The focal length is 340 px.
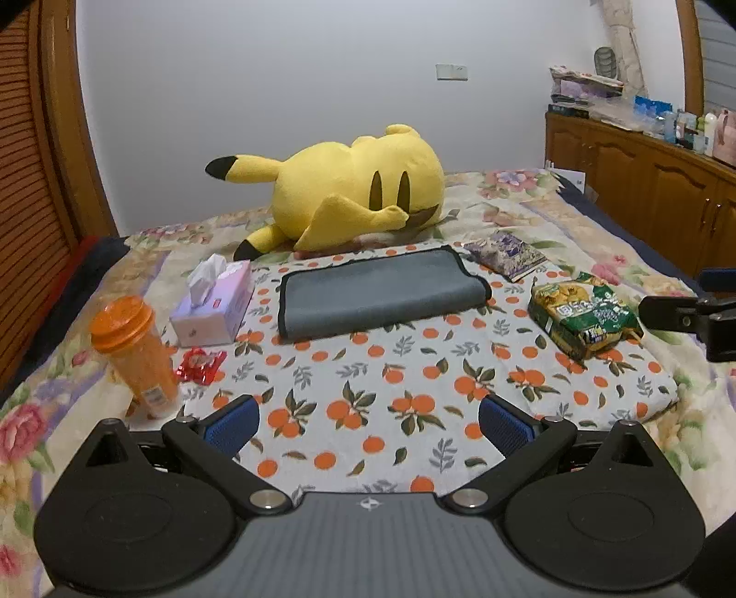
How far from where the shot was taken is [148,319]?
29.7cm

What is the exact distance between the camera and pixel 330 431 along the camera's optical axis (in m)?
0.323

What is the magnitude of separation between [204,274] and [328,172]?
0.349 metres

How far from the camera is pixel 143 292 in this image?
602 mm

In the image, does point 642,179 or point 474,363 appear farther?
point 642,179

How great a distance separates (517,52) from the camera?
1.309 metres

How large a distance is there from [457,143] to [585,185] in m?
0.717

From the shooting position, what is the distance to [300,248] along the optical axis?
2.244 feet

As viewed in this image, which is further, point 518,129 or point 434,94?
point 518,129

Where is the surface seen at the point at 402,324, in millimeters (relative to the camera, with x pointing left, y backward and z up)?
(-41, -454, -7)

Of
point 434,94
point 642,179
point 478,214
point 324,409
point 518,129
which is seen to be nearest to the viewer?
point 324,409

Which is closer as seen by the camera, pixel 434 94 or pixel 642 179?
pixel 642 179

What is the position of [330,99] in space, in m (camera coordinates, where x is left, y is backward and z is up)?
(0.199, -1.399, 1.056)

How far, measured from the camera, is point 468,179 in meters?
0.998

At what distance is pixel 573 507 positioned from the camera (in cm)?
5.0

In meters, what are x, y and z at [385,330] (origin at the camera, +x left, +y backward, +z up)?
(-0.018, -0.445, -0.016)

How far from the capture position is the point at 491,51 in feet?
4.305

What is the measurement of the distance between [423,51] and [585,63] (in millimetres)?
1060

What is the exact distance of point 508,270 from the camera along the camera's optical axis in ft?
1.711

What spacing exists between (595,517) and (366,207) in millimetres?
689

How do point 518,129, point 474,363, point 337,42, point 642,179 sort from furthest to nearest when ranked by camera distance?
1. point 518,129
2. point 337,42
3. point 642,179
4. point 474,363

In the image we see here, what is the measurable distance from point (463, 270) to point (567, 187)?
0.714m

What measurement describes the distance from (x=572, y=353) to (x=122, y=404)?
0.591 meters
